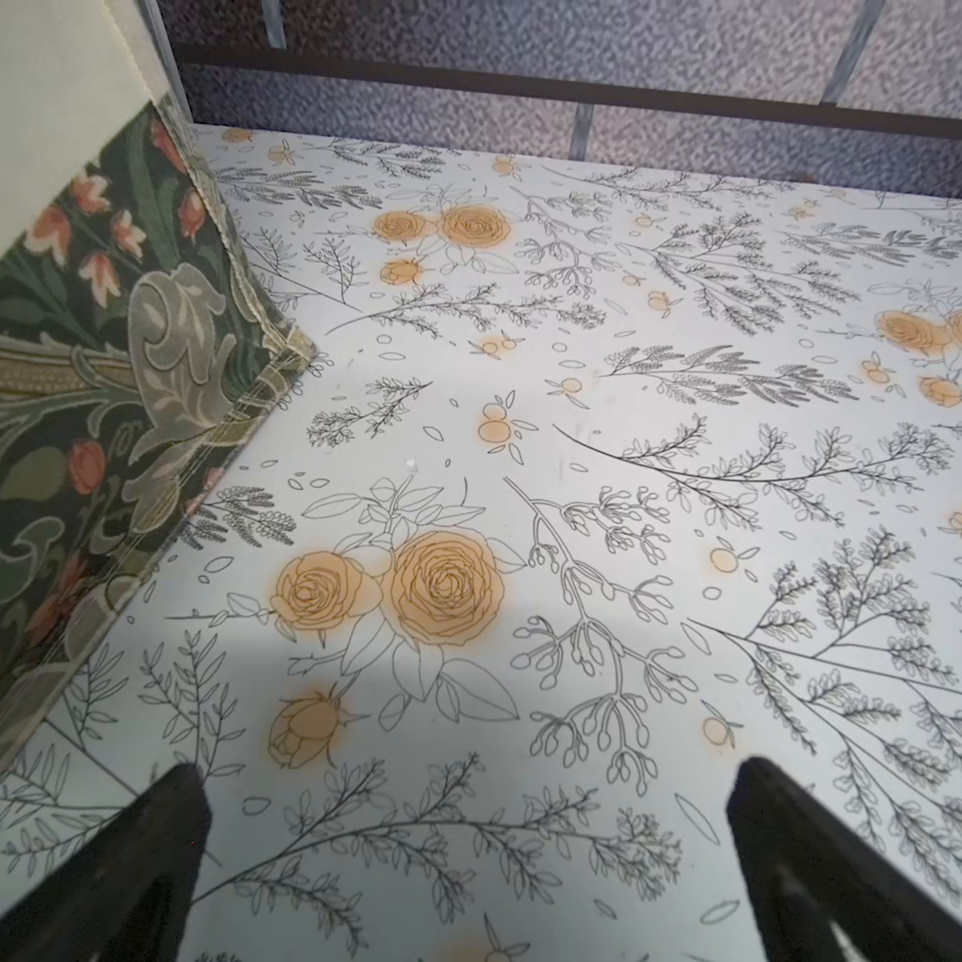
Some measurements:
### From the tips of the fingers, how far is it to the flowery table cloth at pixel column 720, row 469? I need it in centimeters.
17.3 cm.

